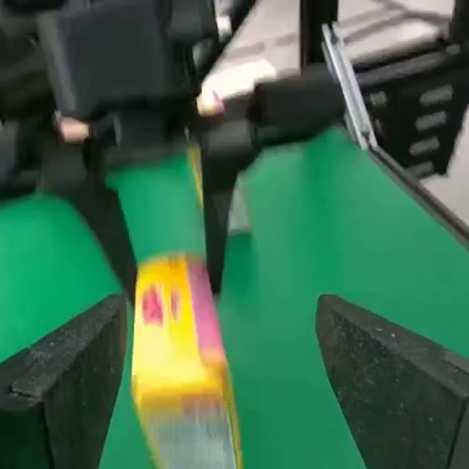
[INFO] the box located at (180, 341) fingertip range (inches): 3.0
